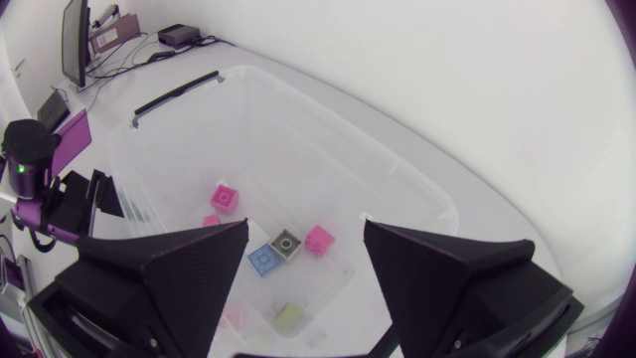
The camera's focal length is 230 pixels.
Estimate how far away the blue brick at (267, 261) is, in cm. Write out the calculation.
True span ≈ 3.2 cm
Opposite edges: (258, 248), (273, 270)
Apparent span = sqrt((273 - 258)^2 + (270 - 248)^2) = 27 px
Depth = focal length * true span / apparent span = 230 * 3.2 / 27 = 27.3 cm
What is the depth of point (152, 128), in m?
0.197
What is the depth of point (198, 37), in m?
0.717
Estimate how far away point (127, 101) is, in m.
0.465
